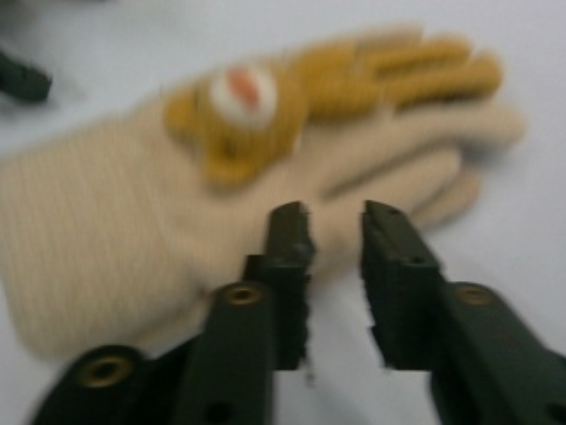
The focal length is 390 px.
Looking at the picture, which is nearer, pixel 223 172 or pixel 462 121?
pixel 223 172

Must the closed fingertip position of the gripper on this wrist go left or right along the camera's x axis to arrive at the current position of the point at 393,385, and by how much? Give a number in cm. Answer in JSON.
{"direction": "right", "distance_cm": 2.4}

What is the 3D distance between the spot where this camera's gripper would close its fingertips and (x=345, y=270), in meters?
0.038

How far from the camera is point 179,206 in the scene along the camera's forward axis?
13.8 centimetres

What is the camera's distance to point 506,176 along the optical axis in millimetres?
164

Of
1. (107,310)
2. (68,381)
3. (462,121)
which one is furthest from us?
(462,121)

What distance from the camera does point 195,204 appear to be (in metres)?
0.137

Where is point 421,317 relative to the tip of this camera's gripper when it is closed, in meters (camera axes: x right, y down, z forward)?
(0.013, 0.014, -0.038)

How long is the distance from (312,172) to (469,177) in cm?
7.1

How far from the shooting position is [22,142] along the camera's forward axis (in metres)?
0.200

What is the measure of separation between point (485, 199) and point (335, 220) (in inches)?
2.92

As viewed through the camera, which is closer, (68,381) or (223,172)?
(68,381)

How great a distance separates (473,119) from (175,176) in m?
0.126

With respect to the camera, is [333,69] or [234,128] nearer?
[234,128]

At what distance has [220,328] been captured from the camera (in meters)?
0.062

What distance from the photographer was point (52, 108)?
0.688 feet

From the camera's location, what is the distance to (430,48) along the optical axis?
0.176 m

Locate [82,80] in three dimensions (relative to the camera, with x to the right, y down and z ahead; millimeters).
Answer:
(-112, -74, 219)

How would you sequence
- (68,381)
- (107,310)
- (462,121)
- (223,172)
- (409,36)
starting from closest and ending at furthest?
(68,381) < (107,310) < (223,172) < (462,121) < (409,36)

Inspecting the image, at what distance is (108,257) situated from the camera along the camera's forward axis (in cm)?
13.7

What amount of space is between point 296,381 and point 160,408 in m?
0.084

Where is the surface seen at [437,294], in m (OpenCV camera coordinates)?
(0.029, 0.016, 0.071)

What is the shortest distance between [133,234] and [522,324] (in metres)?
0.123

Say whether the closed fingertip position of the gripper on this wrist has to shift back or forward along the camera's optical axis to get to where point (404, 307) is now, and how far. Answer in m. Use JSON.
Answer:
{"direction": "back", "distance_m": 0.039}

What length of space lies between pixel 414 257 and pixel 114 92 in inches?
7.67

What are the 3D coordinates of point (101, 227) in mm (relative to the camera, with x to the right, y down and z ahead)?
(-66, 6, 143)

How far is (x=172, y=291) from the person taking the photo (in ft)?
0.387
